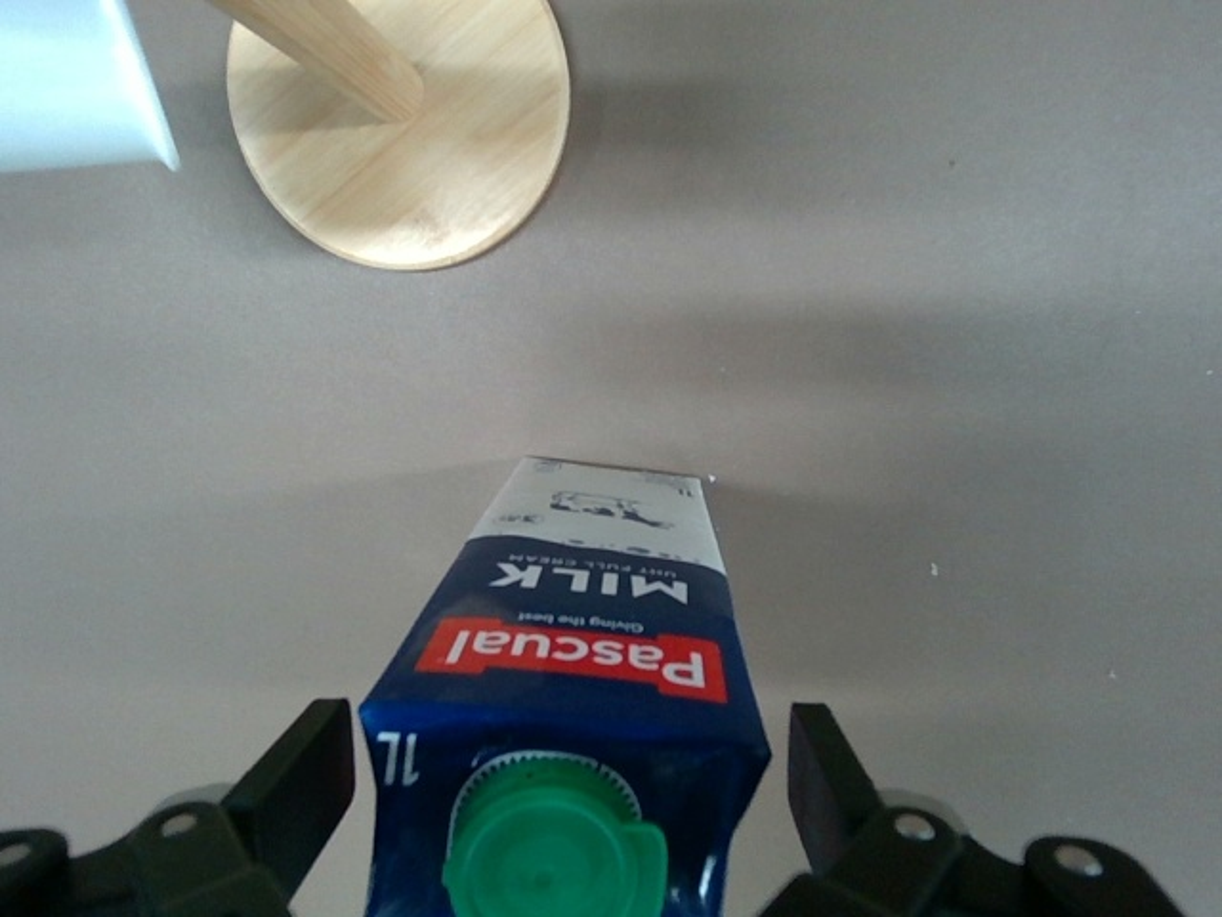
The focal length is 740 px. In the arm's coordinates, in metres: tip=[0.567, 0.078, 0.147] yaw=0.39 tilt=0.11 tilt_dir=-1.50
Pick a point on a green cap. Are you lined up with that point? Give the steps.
Green cap: pixel (556, 858)
Spot straight below the gripper: (604, 543)
Gap right in the image ≈ 0.002 m
Gap up in the image ≈ 0.011 m, ignoring height (the point only appears below the landing spot because of the viewpoint)
Image right, in the arm's axes = (cos(yaw), sin(yaw)) = (cos(0.39), sin(0.39)) = (0.925, 0.380)
Image up, in the arm's axes = (-sin(yaw), cos(yaw)) = (-0.380, 0.925)
Move = gap right × image right + gap up × image up = 0.002 × (0.925, 0.380) + 0.011 × (-0.380, 0.925) = (-0.002, 0.011) m
Target = tip + move = (0.567, 0.078) + (-0.002, 0.011) = (0.565, 0.089) m
Distance to move = √((-0.002)² + 0.011²) = 0.011 m
Lined up (within 0.02 m)? 0.011 < 0.02, so yes
